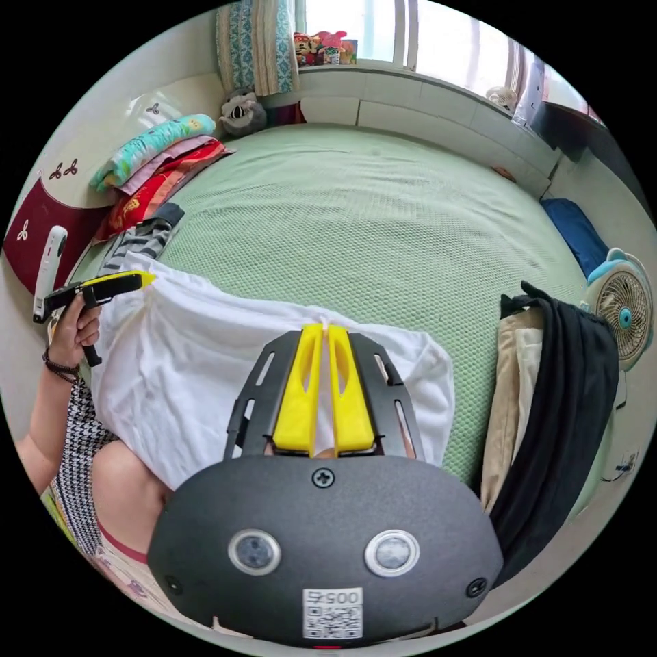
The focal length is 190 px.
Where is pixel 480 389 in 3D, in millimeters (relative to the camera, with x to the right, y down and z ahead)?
(190, 70, 191)

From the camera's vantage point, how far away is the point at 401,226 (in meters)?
0.302

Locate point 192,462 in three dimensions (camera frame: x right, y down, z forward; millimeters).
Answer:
(-174, 163, 172)

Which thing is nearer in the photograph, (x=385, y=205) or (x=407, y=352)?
(x=407, y=352)

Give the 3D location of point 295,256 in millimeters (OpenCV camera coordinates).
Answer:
(-53, -120, 280)

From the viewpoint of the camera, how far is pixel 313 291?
0.837 ft

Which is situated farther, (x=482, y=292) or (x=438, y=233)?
(x=438, y=233)

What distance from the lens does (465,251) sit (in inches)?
11.10

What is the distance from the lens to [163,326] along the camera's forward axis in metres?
0.234

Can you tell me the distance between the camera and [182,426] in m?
0.188

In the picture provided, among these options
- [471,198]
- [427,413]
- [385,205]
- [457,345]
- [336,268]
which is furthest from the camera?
[471,198]

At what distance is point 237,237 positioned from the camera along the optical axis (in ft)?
0.988

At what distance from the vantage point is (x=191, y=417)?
193 millimetres

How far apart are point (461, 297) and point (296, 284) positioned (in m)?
0.244

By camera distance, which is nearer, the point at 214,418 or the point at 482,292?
the point at 214,418

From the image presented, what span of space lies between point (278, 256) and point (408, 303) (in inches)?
8.13

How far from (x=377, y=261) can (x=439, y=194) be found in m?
0.359

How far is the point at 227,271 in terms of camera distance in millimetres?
273

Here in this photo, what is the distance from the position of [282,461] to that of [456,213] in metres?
0.526

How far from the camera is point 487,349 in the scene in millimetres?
210

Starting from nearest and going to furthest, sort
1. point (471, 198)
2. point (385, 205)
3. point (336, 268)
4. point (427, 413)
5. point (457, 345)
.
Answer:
1. point (427, 413)
2. point (457, 345)
3. point (336, 268)
4. point (385, 205)
5. point (471, 198)

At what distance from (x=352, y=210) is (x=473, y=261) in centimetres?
24.4

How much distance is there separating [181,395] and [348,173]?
601 mm
